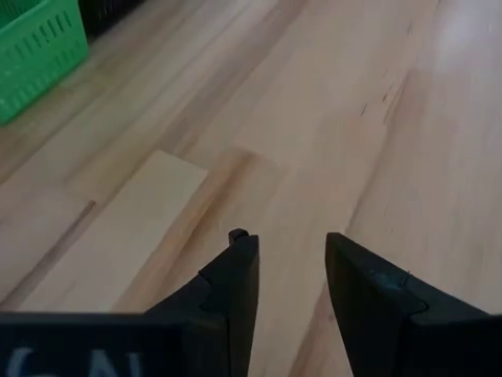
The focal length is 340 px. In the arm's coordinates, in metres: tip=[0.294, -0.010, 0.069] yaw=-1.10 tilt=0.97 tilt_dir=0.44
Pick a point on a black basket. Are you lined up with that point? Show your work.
Black basket: at (101, 20)
Where the gripper would land if it went straight down: (279, 316)
Error right in the image ≈ -0.152 m
Error up in the image ≈ 0.243 m
Image right, in the arm's axes = (cos(yaw), sin(yaw)) = (cos(-1.10), sin(-1.10)) = (0.454, -0.891)
Image up, in the arm's axes = (-sin(yaw), cos(yaw)) = (0.891, 0.454)
Move = error right × image right + error up × image up = -0.152 × (0.454, -0.891) + 0.243 × (0.891, 0.454) = (0.148, 0.246) m
Goal = tip + move = (0.294, -0.010) + (0.148, 0.246) = (0.442, 0.236) m
Distance to move = √(0.148² + 0.246²) = 0.287 m
Lined up (within 0.02 m)? 0.287 ≥ 0.02, so no
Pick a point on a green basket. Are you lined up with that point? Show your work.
Green basket: at (6, 43)
Where the gripper would land if it went straight down: (279, 316)
Error right in the image ≈ -0.177 m
Error up in the image ≈ 0.155 m
Image right, in the arm's axes = (cos(yaw), sin(yaw)) = (cos(-1.10), sin(-1.10)) = (0.454, -0.891)
Image up, in the arm's axes = (-sin(yaw), cos(yaw)) = (0.891, 0.454)
Move = error right × image right + error up × image up = -0.177 × (0.454, -0.891) + 0.155 × (0.891, 0.454) = (0.058, 0.228) m
Goal = tip + move = (0.294, -0.010) + (0.058, 0.228) = (0.352, 0.218) m
Distance to move = √(0.058² + 0.228²) = 0.235 m
Lined up (within 0.02 m)? 0.235 ≥ 0.02, so no
